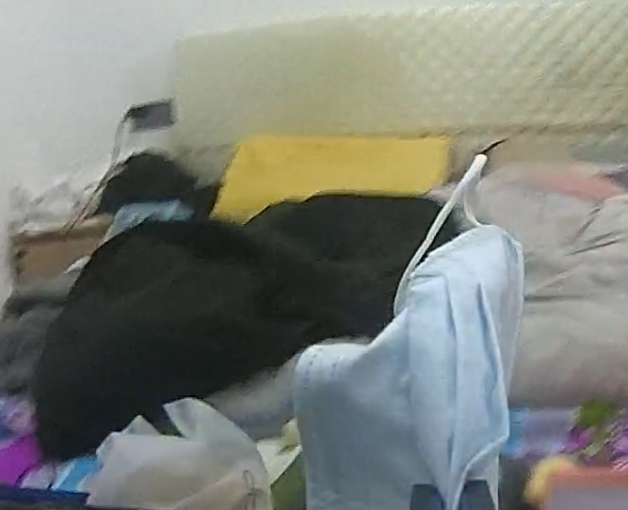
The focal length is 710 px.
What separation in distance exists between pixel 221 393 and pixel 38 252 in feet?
4.697

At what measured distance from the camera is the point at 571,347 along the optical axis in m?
0.718

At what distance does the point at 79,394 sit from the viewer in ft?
2.597

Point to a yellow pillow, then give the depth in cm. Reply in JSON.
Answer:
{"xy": [336, 169], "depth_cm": 192.5}

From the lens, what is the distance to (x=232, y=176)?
1.987 meters

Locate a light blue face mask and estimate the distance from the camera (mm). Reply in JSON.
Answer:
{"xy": [421, 372], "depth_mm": 154}

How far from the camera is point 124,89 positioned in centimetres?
231.6

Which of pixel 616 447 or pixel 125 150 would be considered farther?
pixel 125 150

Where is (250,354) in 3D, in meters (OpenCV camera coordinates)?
(-0.074, 0.112, 0.800)

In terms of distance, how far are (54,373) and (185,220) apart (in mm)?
259

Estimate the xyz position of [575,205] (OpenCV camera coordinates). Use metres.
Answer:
(0.477, -0.098, 1.225)

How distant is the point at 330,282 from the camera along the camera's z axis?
878 millimetres

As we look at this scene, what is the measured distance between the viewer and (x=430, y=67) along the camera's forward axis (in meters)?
1.969

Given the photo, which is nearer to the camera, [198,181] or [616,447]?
[616,447]

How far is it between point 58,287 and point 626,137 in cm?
153.4

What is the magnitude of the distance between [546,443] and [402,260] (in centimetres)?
42.8

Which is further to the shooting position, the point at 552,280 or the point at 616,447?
the point at 552,280

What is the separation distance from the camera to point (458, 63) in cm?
194.8

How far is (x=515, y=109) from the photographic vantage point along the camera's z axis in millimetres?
1921
